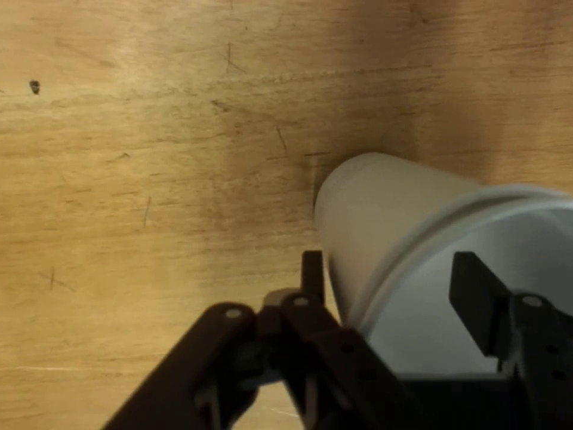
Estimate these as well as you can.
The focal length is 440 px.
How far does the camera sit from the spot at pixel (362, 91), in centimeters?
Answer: 20.4 centimetres
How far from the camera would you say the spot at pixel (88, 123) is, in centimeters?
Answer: 21.1 centimetres
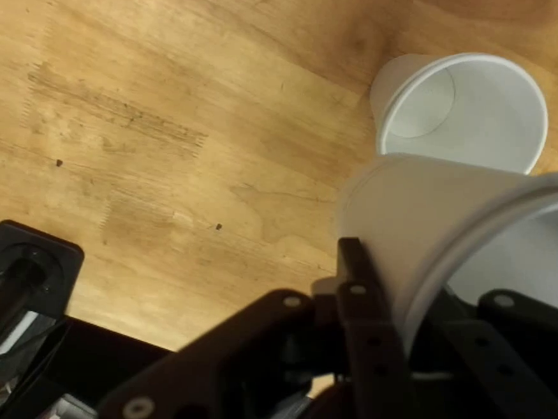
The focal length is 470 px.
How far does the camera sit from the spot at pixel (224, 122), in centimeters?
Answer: 36.6 centimetres
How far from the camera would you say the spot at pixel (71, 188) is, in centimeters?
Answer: 39.1 centimetres
